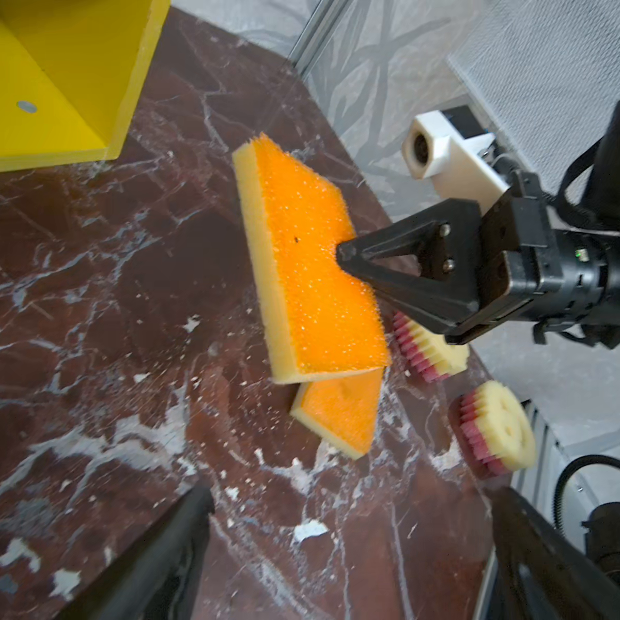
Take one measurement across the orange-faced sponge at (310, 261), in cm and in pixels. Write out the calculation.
Physical span ≈ 11.4 cm
Edge pixels: (291, 156), (333, 378)
Span in the image = √((333 - 291)² + (378 - 156)²) = 226 px
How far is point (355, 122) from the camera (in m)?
0.660
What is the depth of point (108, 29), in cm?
22.4
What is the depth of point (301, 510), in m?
0.242
